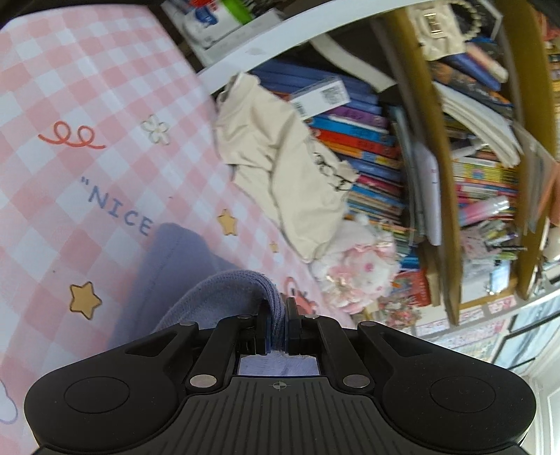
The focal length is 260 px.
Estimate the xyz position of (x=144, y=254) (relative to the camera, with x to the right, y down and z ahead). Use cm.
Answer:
(-11.3, 1.1, 19.5)

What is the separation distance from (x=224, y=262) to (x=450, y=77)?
489mm

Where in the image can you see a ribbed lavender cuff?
(244,284)

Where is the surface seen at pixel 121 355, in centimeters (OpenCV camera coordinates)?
(-4.8, 3.5, 6.3)

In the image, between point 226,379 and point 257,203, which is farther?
point 257,203

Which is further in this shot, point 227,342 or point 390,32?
point 390,32

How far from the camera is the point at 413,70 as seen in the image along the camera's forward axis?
1.059ft

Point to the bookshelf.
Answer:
(448, 217)

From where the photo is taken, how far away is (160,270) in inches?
8.13

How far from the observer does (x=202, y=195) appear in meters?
0.28

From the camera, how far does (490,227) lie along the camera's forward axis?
1.653ft

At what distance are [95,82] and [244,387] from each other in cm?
27.6

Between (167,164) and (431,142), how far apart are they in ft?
1.49

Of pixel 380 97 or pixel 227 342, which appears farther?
pixel 380 97

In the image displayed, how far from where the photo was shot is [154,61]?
0.822ft

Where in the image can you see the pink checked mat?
(70, 104)

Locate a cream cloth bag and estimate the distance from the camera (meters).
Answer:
(280, 164), 0.389 meters

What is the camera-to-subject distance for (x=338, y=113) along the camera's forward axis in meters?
0.43

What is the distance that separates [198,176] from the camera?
287mm

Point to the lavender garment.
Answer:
(168,265)

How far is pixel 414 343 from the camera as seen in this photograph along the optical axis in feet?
0.25

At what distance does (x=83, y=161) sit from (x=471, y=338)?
1.99 m
